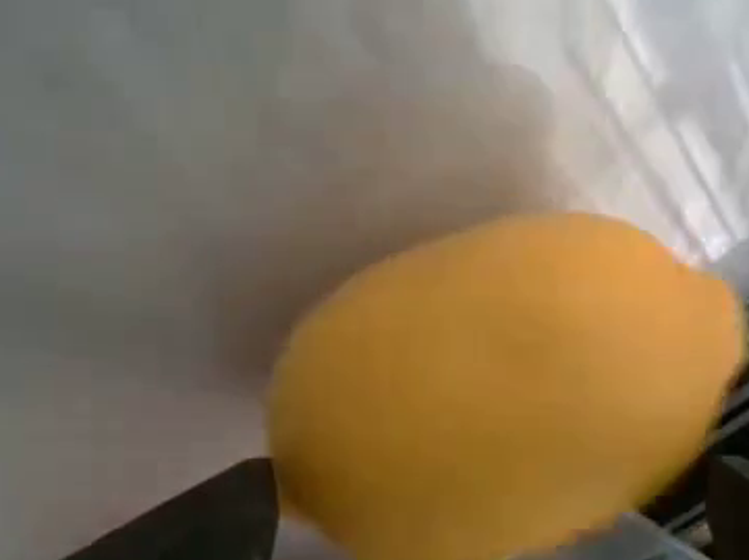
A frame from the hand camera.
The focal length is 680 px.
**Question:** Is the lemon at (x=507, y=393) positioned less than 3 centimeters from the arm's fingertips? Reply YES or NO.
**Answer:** YES

